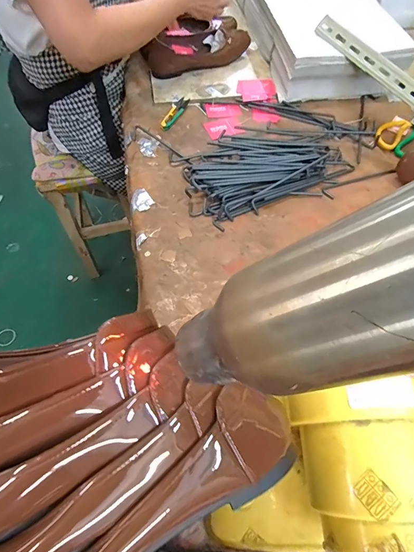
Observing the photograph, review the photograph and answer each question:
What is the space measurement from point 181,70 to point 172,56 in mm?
33

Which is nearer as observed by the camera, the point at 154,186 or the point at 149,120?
the point at 154,186

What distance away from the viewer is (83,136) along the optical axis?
78.2 centimetres

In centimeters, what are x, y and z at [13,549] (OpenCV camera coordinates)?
(-10.8, 15.2, 18.2)

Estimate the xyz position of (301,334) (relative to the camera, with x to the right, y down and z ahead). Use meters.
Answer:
(0.035, 0.021, 0.118)

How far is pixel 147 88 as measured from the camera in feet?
2.409

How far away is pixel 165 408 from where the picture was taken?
20.6 cm

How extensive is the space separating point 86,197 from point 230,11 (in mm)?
848

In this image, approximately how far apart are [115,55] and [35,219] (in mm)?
1012

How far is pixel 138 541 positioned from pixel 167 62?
0.839 m

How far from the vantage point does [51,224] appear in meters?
1.381

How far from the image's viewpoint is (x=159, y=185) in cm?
61.4

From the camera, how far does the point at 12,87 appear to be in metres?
0.777

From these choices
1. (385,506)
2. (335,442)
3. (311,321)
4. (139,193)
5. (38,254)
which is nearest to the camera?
(311,321)

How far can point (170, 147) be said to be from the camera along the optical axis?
2.139ft

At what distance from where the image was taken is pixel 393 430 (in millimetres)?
238

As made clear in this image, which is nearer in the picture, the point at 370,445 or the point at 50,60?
the point at 370,445

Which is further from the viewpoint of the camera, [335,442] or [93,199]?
[93,199]

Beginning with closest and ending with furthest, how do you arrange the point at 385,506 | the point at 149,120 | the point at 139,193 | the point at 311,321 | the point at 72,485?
the point at 311,321 < the point at 72,485 < the point at 385,506 < the point at 139,193 < the point at 149,120

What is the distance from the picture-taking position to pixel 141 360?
214mm

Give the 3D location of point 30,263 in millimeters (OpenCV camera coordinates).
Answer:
(-726, -52, 1349)

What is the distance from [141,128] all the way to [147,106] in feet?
0.262
